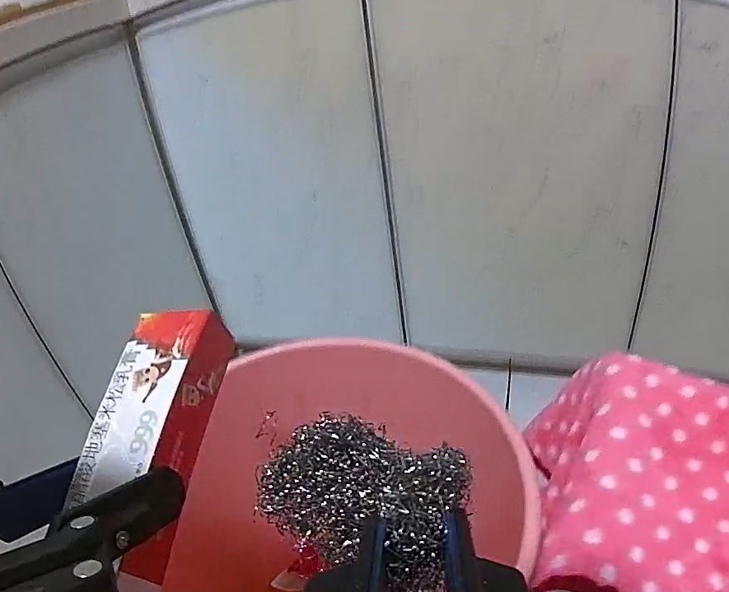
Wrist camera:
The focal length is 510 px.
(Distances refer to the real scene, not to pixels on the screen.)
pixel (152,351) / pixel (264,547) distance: 0.224 m
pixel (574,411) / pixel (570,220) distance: 0.484 m
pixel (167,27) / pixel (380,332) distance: 0.647 m
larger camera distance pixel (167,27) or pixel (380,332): pixel (380,332)
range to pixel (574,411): 0.278 m
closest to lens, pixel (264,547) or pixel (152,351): pixel (152,351)
